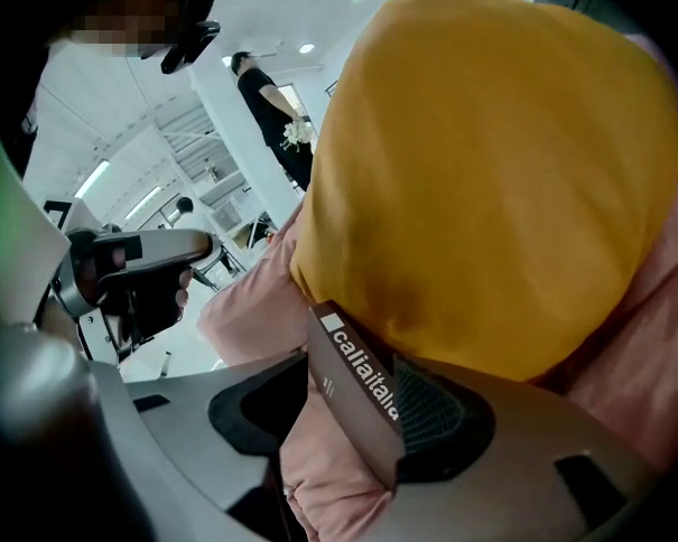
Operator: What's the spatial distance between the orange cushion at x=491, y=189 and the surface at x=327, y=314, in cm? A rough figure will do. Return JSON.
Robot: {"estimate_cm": 18}
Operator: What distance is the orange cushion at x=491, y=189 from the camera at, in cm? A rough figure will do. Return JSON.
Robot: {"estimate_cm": 7}
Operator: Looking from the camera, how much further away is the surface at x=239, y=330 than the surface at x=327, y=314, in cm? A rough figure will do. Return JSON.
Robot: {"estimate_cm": 7}
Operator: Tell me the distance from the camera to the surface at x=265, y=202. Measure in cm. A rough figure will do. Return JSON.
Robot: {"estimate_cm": 126}
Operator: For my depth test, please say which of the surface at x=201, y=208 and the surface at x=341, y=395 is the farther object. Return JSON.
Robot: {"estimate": "surface at x=201, y=208"}
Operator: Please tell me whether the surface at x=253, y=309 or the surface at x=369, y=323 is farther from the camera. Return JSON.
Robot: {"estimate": "surface at x=253, y=309"}
